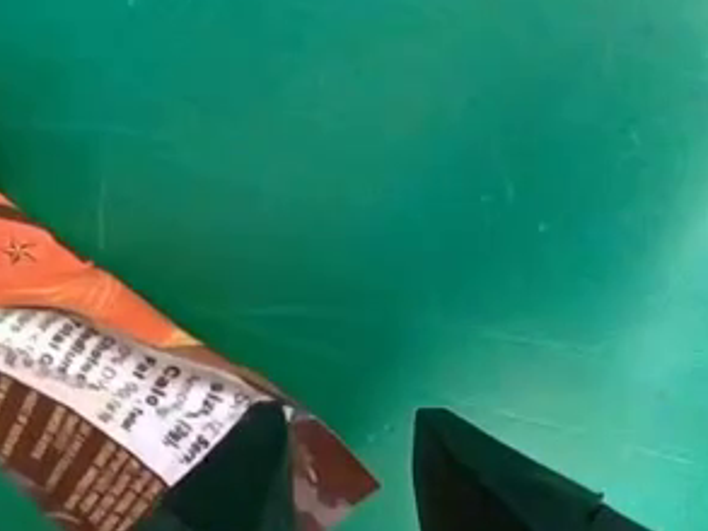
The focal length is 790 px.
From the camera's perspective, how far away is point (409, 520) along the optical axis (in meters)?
0.15

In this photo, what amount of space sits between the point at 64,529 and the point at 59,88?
0.294 ft

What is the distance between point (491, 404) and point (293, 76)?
6.9cm

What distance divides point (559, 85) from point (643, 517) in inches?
3.06

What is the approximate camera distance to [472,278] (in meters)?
0.14

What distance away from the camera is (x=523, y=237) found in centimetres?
13.7

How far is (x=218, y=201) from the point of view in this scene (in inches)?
5.72

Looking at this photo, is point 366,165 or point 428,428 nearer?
point 428,428

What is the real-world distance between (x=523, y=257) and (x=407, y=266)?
2.0cm

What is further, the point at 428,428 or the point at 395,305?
the point at 395,305

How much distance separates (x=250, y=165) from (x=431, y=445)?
6.8 cm

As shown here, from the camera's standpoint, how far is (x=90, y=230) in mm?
151

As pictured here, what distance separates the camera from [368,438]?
0.15 m

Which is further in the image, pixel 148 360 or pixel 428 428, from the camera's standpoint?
pixel 148 360

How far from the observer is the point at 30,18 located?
14.5 cm

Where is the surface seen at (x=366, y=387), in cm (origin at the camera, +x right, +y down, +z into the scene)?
(0.2, 2.3, 14.7)

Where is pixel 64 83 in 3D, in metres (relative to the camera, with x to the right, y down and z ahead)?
(-0.055, -0.035, 0.146)

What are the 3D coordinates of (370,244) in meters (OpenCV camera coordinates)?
(0.003, -0.004, 0.142)

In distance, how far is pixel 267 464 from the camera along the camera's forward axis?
3.27 inches

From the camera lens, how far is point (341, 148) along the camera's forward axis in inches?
5.49
